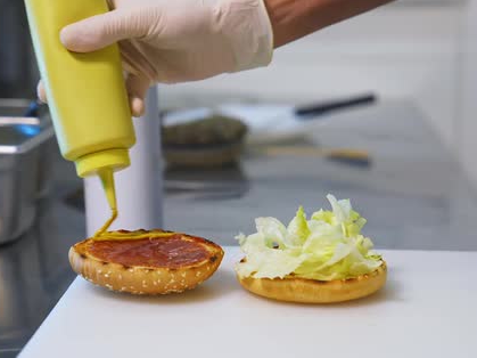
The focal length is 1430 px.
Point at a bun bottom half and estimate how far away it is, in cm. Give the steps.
Pixel: (317, 287)
Edge pixels: (245, 289), (385, 283)
Size in the image = sqrt((385 - 245)**2 + (289 - 283)**2) = 140 px
Real size ~ 10.4 cm
Distance = focal length * real size / size in the image = 1430 * 10.4 / 140 = 106.2 cm
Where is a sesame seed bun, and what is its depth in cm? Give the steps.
Pixel: (146, 261)
Edge pixels: (70, 261), (220, 261)
Size in the image = 220 - 70 = 150 px
Real size ~ 11.5 cm
Distance = focal length * real size / size in the image = 1430 * 11.5 / 150 = 109.6 cm
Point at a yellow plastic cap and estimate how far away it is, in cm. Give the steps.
Pixel: (101, 162)
Edge pixels: (75, 167), (129, 155)
Size in the image = sqrt((129 - 75)**2 + (167 - 155)**2) = 55 px
Real size ~ 4.1 cm
Distance = focal length * real size / size in the image = 1430 * 4.1 / 55 = 106.6 cm
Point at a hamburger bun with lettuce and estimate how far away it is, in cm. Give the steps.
Pixel: (311, 258)
Edge pixels: (236, 265), (380, 255)
Size in the image = sqrt((380 - 236)**2 + (265 - 255)**2) = 144 px
Real size ~ 10.9 cm
Distance = focal length * real size / size in the image = 1430 * 10.9 / 144 = 108.2 cm
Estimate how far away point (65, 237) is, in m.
1.39
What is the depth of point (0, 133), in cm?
147.3
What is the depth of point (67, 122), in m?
1.07
